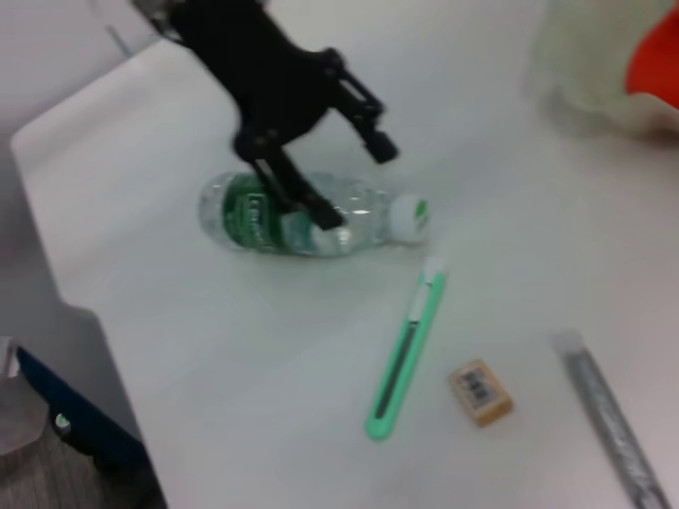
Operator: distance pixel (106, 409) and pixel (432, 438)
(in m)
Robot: 0.987 meters
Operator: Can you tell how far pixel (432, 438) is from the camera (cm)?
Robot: 35.6 centimeters
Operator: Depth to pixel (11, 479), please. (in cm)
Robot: 144.5 centimeters
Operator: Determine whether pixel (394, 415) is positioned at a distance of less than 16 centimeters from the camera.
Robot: no
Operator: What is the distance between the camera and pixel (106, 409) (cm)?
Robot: 119.4 centimeters
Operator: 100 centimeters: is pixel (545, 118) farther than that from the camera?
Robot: no
